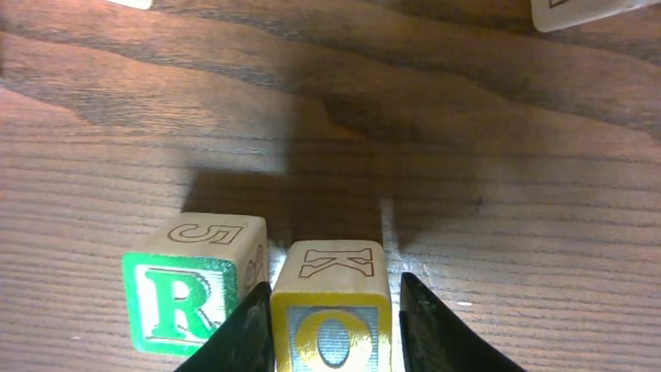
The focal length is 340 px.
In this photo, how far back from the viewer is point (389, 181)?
0.10m

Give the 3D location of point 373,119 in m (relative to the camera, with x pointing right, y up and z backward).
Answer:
(0.014, 0.019, -0.099)

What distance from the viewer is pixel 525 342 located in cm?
11.3

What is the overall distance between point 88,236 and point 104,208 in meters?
0.01

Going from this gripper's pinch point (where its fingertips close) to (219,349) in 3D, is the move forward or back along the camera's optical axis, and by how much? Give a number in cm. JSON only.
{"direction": "back", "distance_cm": 3.3}

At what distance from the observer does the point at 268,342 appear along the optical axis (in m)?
0.08

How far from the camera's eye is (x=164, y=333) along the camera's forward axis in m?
0.09

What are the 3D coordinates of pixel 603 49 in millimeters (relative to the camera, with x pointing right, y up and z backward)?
(75, 36, -89)

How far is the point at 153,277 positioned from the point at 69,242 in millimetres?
61

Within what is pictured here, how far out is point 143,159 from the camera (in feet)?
0.35

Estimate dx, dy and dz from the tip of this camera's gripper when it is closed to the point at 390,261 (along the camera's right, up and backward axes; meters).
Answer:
(0.021, 0.009, -0.015)

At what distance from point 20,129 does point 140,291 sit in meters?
0.07

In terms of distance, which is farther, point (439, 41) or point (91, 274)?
point (91, 274)

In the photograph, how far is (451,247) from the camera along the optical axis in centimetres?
10.7

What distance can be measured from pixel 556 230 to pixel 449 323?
0.200ft

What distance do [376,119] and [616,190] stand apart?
2.92 inches

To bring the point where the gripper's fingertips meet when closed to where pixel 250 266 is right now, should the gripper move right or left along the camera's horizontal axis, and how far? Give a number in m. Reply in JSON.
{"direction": "left", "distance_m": 0.021}

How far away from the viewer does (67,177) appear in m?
0.11

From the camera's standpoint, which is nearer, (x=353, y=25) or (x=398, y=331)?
(x=353, y=25)

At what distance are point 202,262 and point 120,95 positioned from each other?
0.204ft

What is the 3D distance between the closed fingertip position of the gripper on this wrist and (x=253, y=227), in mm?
31

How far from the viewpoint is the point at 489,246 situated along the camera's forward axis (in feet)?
0.35

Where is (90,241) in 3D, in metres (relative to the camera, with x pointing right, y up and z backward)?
(-0.084, -0.020, -0.117)

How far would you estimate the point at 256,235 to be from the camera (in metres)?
0.10
